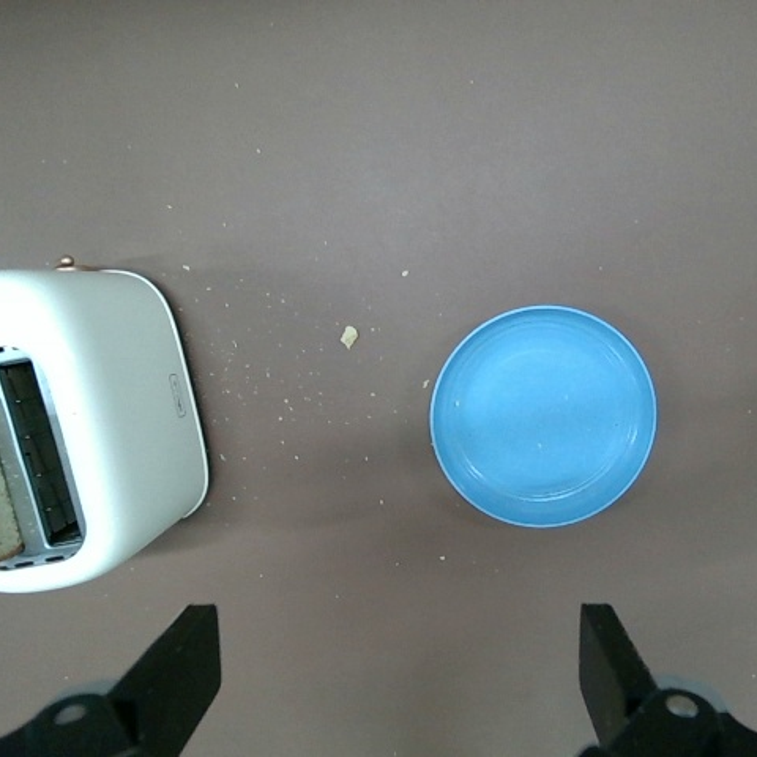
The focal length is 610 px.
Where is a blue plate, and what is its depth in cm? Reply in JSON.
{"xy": [541, 421], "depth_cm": 55.3}
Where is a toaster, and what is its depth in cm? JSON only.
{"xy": [68, 347], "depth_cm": 39.7}
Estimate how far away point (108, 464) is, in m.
0.413
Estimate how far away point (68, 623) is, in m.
0.600
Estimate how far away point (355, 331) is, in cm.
55.0
